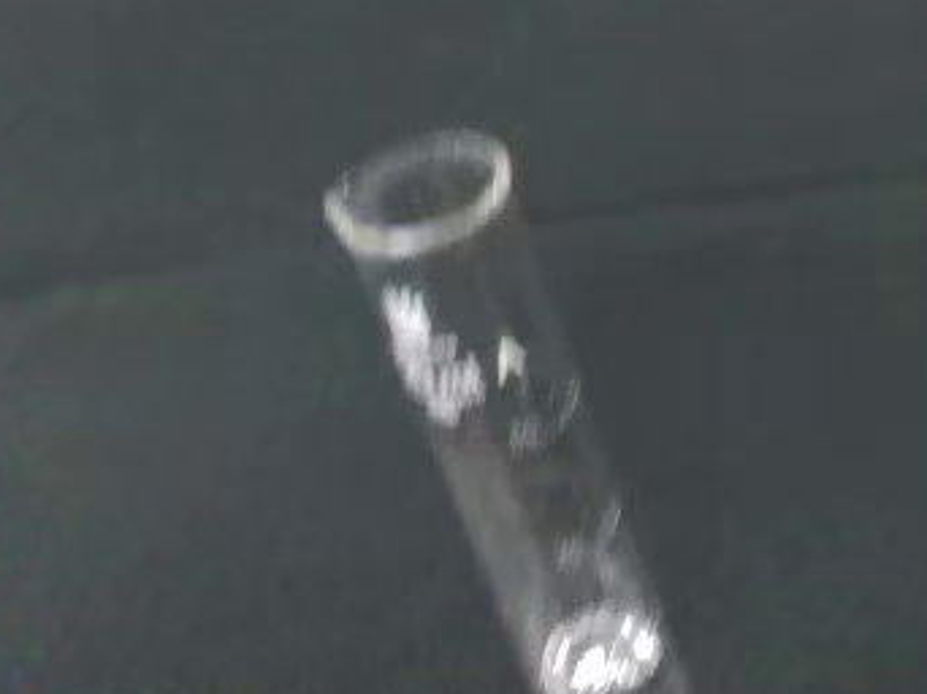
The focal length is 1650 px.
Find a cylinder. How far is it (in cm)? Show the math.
Location: (491, 405)
Opposite edges: (451, 492), (599, 441)
Size in pixels = sqrt((599 - 451)^2 + (492 - 441)^2) = 157 px
Actual size ≈ 2.6 cm
Distance = focal length * actual size / size in pixels = 1650 * 2.6 / 157 = 27.3 cm
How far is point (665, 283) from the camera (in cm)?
53.8
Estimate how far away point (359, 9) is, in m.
0.768
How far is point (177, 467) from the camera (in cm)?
52.1
